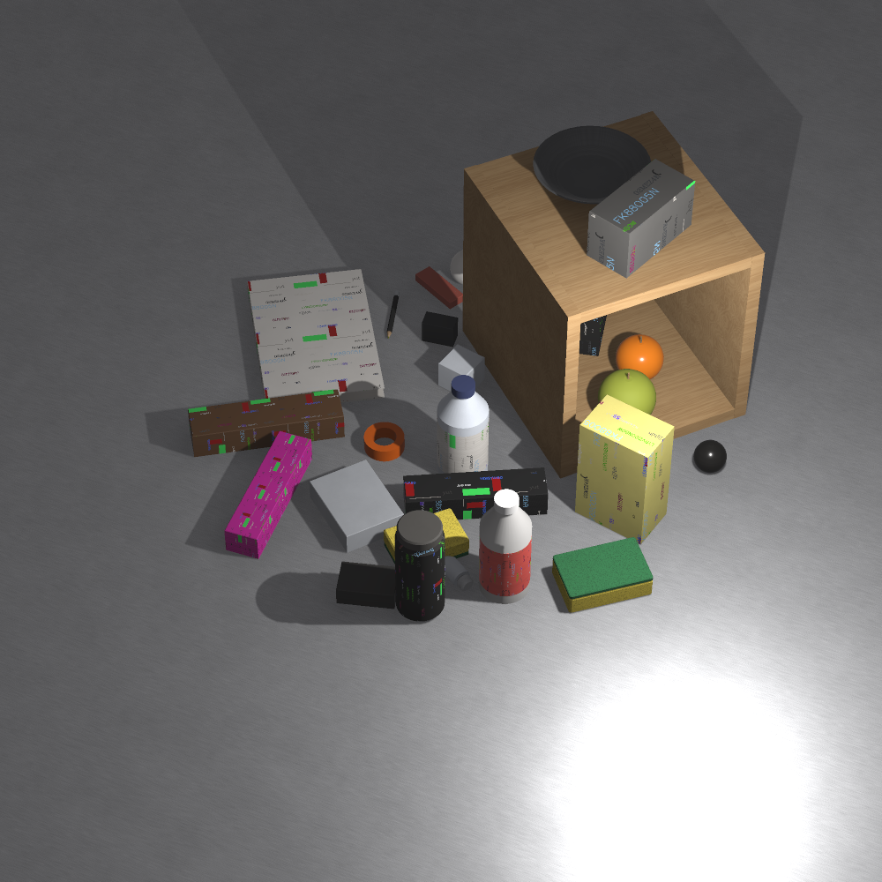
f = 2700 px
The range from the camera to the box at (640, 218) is 10.7 ft.
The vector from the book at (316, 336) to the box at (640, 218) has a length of 1.8 ft.
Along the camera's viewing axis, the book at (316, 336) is 11.9 ft out.
